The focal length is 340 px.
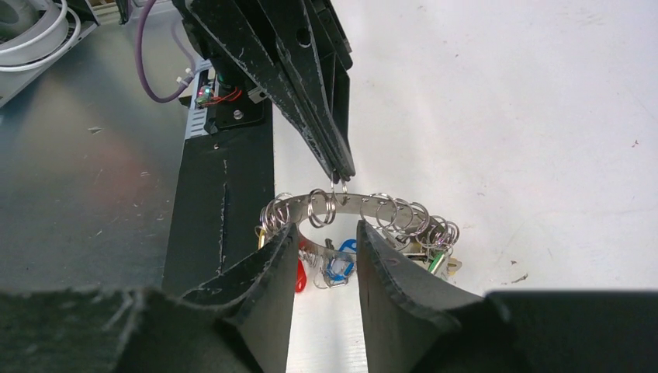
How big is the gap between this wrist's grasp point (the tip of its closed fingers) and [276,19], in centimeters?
10.7

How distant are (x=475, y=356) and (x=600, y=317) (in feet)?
0.04

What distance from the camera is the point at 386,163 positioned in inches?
15.62

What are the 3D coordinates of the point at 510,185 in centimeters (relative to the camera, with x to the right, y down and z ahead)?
(19.6, -0.4, 36.0)

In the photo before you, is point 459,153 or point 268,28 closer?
point 268,28

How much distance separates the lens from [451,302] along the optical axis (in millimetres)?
67

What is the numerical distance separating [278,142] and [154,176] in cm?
17.0

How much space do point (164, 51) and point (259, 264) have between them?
0.62m

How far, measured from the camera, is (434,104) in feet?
1.42

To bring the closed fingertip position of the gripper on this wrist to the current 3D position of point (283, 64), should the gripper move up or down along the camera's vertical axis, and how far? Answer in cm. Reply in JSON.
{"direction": "up", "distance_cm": 8.4}

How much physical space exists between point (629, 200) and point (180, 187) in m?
0.50

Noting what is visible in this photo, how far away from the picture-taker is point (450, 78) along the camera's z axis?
0.45 m

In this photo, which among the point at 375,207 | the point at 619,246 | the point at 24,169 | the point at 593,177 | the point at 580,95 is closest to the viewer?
the point at 375,207

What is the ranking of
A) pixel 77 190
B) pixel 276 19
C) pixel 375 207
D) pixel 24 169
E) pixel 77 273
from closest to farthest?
pixel 276 19 → pixel 375 207 → pixel 77 273 → pixel 77 190 → pixel 24 169

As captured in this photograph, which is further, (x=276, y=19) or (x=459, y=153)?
(x=459, y=153)

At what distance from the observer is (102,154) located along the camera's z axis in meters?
0.47

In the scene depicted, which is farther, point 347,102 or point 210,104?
point 210,104

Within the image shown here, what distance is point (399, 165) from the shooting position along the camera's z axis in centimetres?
39.3

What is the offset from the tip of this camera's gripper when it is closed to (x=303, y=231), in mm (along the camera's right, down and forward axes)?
(-27, 28, 217)

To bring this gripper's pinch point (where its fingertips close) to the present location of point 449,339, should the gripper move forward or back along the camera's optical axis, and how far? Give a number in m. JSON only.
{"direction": "back", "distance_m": 0.107}

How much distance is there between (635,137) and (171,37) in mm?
704

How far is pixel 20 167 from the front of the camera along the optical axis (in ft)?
1.59

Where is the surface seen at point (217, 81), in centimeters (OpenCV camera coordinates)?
(-16.8, -16.2, 50.1)

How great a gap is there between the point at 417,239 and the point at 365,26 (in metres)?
0.44

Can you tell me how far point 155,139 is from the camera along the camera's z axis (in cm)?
47.5

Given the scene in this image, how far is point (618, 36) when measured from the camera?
0.45 m

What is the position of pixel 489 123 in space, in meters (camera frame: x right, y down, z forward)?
(0.194, -0.080, 0.405)
